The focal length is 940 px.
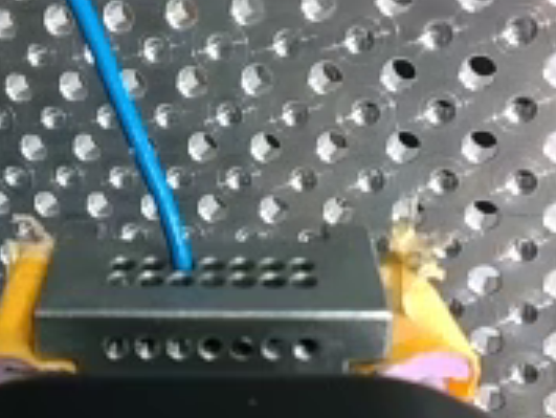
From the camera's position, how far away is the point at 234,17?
0.26m

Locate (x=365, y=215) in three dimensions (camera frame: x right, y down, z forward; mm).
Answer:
(25, 2, 270)

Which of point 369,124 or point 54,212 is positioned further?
point 54,212

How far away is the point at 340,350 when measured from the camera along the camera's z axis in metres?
0.12

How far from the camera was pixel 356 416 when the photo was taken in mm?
83

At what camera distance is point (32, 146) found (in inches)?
11.77

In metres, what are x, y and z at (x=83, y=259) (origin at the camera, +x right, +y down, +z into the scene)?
(-0.026, 0.007, 0.125)

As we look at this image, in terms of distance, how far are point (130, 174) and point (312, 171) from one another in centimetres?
6.1

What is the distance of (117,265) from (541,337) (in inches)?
6.91

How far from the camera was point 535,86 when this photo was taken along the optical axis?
240mm

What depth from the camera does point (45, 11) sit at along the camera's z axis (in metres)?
0.27

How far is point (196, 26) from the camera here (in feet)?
0.85

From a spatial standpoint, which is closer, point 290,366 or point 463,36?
point 290,366

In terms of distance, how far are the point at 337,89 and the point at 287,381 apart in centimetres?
17.5

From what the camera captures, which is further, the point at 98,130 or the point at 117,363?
the point at 98,130

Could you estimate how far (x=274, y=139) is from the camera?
0.895ft

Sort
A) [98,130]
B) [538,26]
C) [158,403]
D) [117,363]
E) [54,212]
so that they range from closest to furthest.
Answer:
1. [158,403]
2. [117,363]
3. [538,26]
4. [98,130]
5. [54,212]

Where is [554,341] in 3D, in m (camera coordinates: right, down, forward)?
(0.077, 0.037, 0.271)

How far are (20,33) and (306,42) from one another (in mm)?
89

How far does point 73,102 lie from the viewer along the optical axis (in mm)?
283

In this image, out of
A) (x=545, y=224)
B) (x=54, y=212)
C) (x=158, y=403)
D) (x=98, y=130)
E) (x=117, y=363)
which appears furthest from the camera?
(x=54, y=212)

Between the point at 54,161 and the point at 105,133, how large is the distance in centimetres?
2.3

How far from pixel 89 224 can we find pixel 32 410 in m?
0.22
